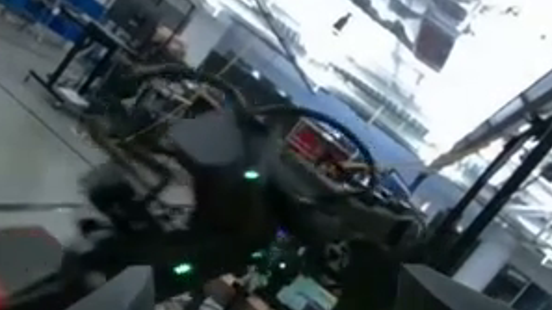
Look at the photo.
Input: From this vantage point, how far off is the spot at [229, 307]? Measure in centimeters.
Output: Approximately 181 centimetres.
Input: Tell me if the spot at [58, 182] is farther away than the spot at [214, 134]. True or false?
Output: True.
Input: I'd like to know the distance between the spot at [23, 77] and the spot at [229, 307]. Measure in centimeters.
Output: Approximately 459 centimetres.
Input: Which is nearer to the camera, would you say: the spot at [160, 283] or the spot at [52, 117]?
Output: The spot at [160, 283].
